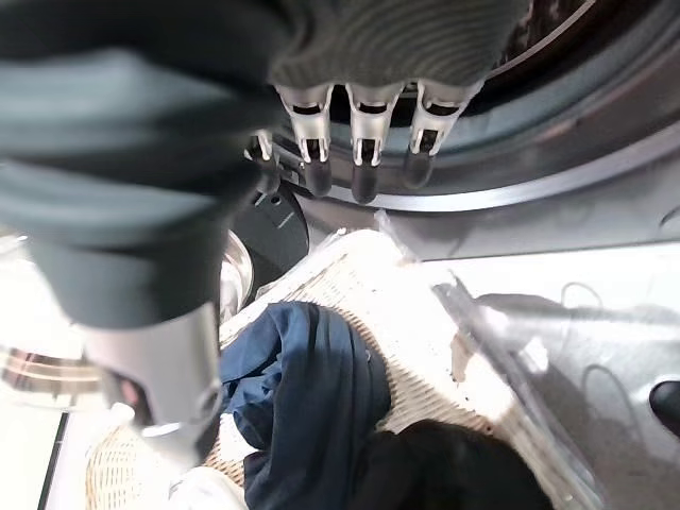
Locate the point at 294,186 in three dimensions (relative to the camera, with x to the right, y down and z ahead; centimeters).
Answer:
(-3.6, -10.1, 39.7)

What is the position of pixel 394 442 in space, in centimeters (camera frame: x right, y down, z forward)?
(5.1, 12.5, 24.5)

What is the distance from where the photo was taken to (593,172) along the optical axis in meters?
0.338

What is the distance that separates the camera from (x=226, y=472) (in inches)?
13.60

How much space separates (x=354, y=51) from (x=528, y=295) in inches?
20.67

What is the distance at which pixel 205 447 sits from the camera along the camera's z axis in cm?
8.3

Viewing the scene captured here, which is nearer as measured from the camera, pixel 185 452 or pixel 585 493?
pixel 185 452

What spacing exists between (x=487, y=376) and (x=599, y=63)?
248mm

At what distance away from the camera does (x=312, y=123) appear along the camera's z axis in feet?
0.438

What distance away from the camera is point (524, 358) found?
19.44 inches

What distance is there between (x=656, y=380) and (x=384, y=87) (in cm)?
54.1

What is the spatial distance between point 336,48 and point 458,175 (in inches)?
13.26

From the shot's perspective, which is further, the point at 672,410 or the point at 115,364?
the point at 672,410

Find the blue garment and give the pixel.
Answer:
(307,393)

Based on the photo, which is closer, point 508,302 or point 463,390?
point 463,390

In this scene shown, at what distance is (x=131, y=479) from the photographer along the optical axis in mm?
378

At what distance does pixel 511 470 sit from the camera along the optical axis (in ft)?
0.755

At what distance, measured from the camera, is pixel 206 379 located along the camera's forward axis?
75mm
